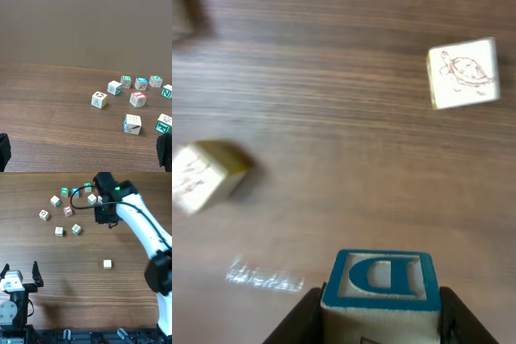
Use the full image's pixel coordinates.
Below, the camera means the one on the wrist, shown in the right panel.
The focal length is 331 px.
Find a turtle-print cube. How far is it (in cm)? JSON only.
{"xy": [463, 74], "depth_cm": 17.3}
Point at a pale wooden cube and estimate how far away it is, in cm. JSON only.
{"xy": [381, 295], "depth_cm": 7.9}
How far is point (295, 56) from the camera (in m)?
0.205
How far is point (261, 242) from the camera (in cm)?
22.6
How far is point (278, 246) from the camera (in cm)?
22.6
